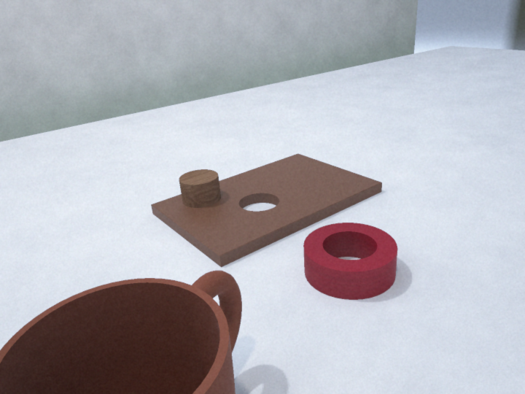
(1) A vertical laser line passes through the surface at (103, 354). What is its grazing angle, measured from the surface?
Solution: 3°
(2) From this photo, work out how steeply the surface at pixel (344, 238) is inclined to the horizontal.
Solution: 90°
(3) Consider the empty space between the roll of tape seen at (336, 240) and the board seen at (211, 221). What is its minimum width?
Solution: 31mm
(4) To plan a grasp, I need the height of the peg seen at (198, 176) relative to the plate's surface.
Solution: 20mm
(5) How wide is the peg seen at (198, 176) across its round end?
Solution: 31mm
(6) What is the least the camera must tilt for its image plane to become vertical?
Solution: 25°
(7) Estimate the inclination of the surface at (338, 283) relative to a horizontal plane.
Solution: 90°
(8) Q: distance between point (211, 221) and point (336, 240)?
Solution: 96mm
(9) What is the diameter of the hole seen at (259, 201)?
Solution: 32mm
